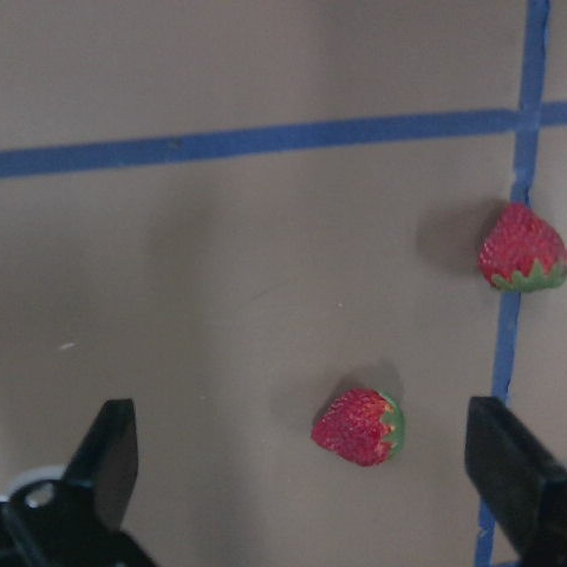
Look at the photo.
From the middle of the image, which direction, left or right, should a sideways sweep go so that it meets the strawberry @ column 525, row 254 on its way to the border?
Options: right | left
right
To centre the strawberry @ column 525, row 254 in a zoomed-in view, which direction should the view window pan, left or right?
Options: left | right
right
